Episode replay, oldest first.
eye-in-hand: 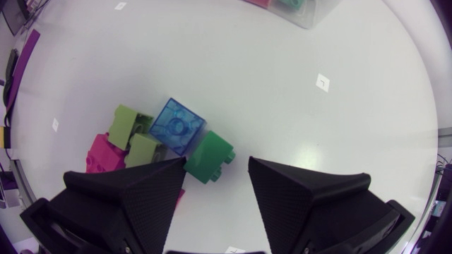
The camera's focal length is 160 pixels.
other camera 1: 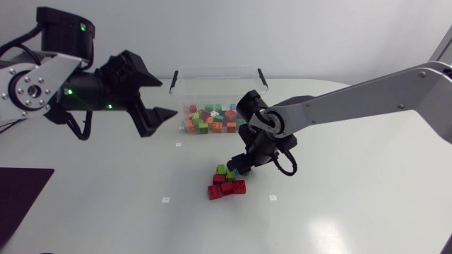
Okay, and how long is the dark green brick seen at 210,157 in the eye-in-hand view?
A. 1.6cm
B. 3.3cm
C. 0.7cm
B.
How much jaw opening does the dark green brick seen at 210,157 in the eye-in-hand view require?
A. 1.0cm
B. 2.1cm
B.
